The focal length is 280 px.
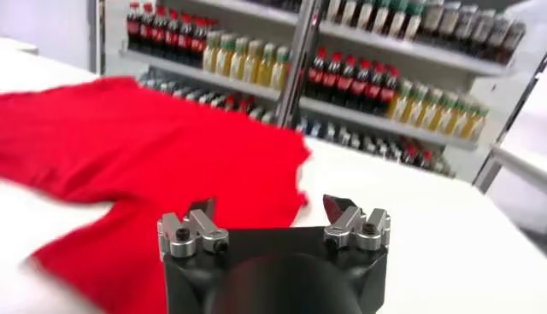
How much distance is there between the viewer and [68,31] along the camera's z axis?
7.114 feet

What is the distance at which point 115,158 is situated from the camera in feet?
1.077

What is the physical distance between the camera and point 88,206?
10.36 inches

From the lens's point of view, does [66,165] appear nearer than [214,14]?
Yes

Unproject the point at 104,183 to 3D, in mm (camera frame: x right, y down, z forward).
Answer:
(-176, 23, 288)

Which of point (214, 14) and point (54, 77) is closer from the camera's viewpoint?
point (54, 77)

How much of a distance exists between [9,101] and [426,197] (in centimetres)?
60.3

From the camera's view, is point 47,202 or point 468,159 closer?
point 47,202

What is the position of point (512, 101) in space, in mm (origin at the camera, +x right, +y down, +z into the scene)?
(1053, -261, 1254)

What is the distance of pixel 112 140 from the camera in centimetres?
35.9

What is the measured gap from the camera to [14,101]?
0.396m

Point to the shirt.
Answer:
(128,153)

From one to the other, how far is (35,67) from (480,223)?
0.788 m

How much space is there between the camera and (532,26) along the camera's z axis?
3.929ft

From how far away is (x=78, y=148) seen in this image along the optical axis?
0.331 m

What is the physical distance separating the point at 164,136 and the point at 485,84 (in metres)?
1.486

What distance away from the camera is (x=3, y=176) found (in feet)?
0.903

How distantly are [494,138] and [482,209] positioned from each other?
3.482 ft
